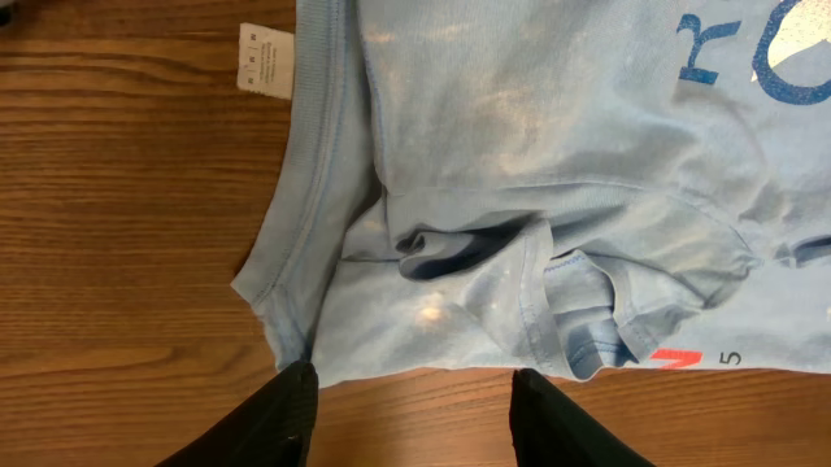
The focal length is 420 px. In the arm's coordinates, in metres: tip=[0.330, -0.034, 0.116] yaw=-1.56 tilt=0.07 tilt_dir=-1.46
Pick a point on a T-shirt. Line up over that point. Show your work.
T-shirt: pixel (549, 213)
Going straight down, the gripper lands at: (399, 197)
Gap right in the image ≈ 0.072 m
Gap up in the image ≈ -0.006 m
Image right, in the arm's axes = (cos(yaw), sin(yaw)) = (cos(-1.56), sin(-1.56)) = (0.011, -1.000)
Image up, in the arm's axes = (-sin(yaw), cos(yaw)) = (1.000, 0.011)
Move = gap right × image right + gap up × image up = 0.072 × (0.011, -1.000) + (-0.006) × (1.000, 0.011) = (-0.005, -0.072) m
Goal = tip + move = (0.330, -0.034) + (-0.005, -0.072) = (0.325, -0.106) m
Distance to move = √((-0.005)² + (-0.072)²) = 0.072 m
Already lined up (within 0.02 m)? 0.072 ≥ 0.02, so no
